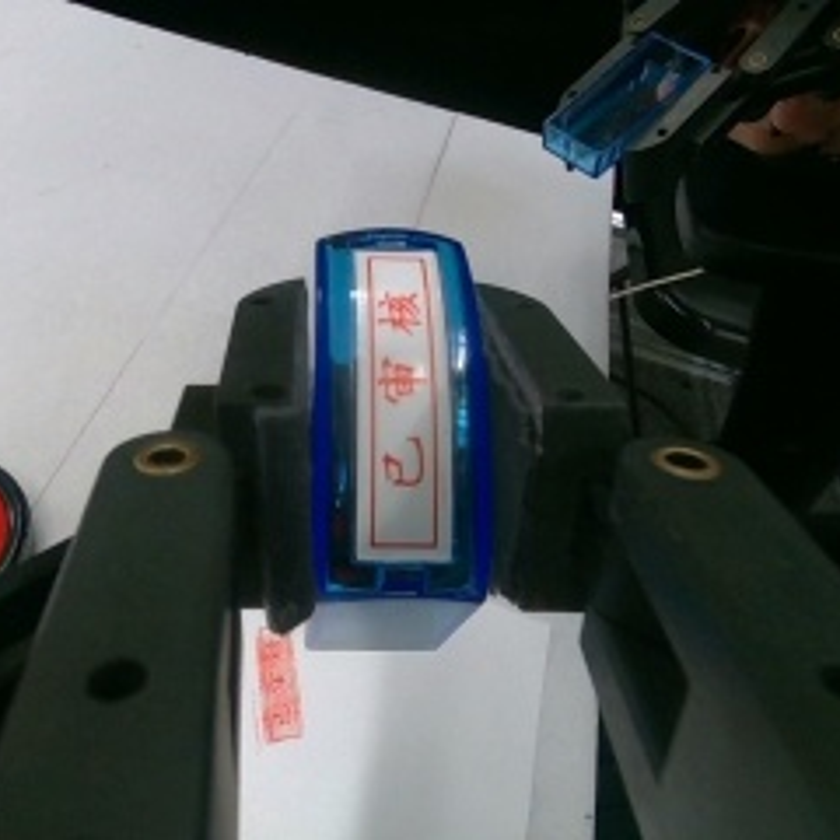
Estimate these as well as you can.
Prompt: what length is the white label
Use a full sentence.
Response: Physically, the white label is about 4.2 centimetres in length.

Prompt: In the real world, how wide is the white label? Use a full sentence.
Response: The width of the white label is 1.2 centimetres.

Prompt: Estimate how far from the lens the white label is. Use a full sentence.
Response: From the viewpoint of this photo, the white label is 9.7 centimetres away.

